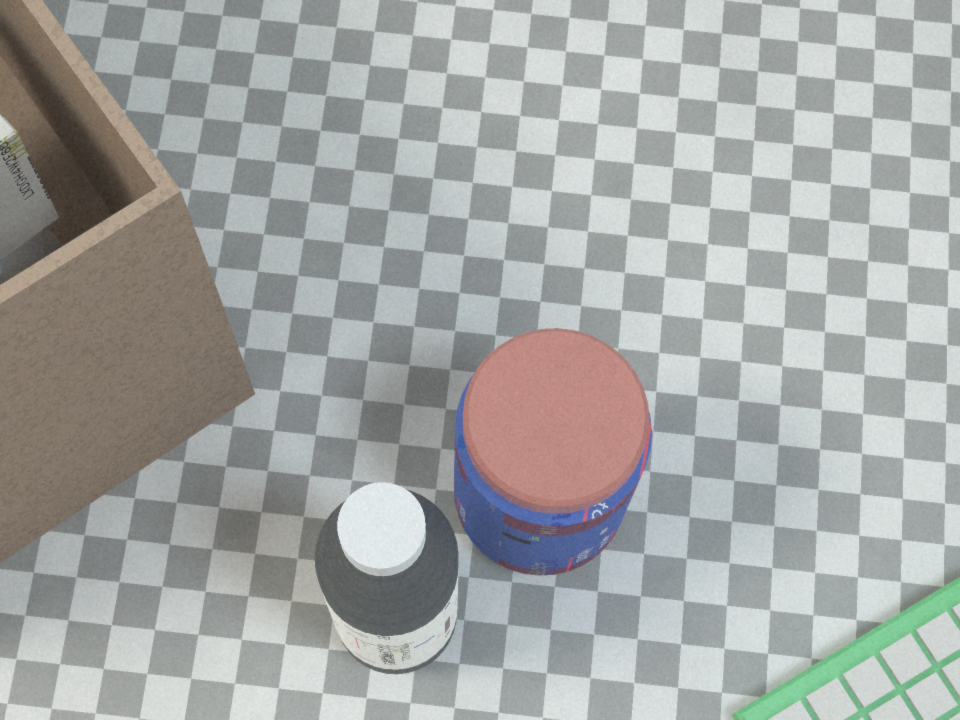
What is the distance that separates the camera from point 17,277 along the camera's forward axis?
52.7cm

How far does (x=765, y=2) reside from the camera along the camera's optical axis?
818 millimetres

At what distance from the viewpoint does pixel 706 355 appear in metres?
0.756

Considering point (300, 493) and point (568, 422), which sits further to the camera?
point (300, 493)

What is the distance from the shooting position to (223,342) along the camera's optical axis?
2.199ft

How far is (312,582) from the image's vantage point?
2.357 feet

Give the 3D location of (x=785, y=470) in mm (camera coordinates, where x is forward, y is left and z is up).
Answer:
(739, -138, -50)

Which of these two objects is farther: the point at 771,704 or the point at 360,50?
the point at 360,50

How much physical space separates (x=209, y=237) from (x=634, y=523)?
0.240 m

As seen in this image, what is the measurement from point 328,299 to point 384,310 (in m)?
0.027

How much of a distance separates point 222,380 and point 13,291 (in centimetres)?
18.7

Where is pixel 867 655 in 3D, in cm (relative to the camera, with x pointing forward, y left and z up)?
(69.8, -16.6, -12.7)

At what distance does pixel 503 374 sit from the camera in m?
0.623

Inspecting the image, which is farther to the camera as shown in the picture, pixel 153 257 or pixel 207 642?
pixel 207 642

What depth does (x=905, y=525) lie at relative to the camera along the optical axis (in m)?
0.732

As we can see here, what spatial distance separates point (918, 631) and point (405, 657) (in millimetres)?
221

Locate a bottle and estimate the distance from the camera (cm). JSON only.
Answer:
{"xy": [390, 577], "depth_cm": 57.1}

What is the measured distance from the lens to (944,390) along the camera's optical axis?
753mm
